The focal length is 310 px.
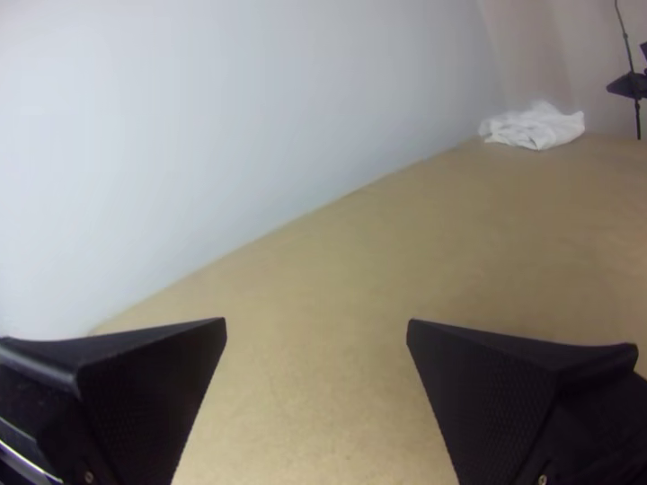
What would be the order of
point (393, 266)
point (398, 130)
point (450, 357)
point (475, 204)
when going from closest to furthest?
1. point (450, 357)
2. point (393, 266)
3. point (475, 204)
4. point (398, 130)

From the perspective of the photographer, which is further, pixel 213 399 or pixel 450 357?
pixel 213 399

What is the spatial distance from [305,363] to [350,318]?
6.2 centimetres

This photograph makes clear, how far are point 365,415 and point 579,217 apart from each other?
321 mm

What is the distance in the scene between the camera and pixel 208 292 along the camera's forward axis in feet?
1.379

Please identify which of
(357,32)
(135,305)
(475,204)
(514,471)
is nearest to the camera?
(514,471)

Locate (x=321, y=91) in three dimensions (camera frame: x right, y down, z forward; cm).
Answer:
(-0.4, -35.6, 66.7)

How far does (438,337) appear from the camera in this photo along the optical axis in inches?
3.35

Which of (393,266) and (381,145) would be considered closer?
(393,266)

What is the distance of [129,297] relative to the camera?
58.4cm

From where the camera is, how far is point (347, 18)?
2.091 ft

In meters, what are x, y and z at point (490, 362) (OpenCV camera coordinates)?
(0.039, 0.027, 0.060)

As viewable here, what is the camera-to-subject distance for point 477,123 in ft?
3.132

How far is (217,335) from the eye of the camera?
0.321ft

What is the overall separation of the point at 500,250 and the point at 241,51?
617 millimetres

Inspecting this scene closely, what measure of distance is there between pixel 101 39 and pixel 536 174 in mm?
863

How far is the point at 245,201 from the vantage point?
661 mm

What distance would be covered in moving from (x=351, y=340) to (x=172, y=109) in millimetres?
560

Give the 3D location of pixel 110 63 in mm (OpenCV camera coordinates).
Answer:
(-432, -372, 442)

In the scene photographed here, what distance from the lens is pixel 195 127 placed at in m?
0.568

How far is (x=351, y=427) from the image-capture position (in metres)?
0.184

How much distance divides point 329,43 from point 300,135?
24.9cm

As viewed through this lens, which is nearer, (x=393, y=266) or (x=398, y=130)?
(x=393, y=266)
